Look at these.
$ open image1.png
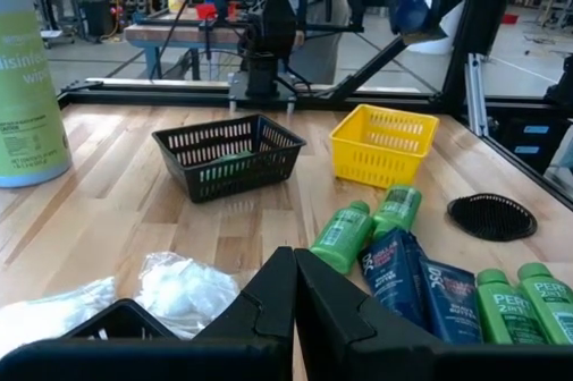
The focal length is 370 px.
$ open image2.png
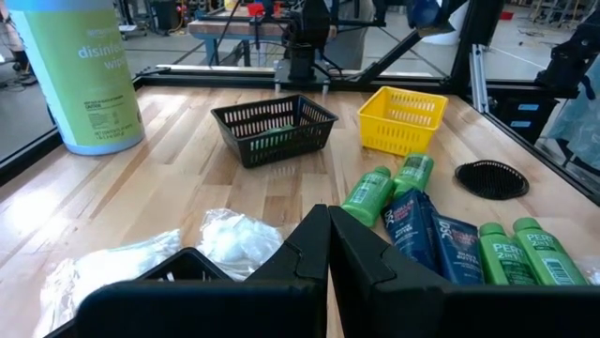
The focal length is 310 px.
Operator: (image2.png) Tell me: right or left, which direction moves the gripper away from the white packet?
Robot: right
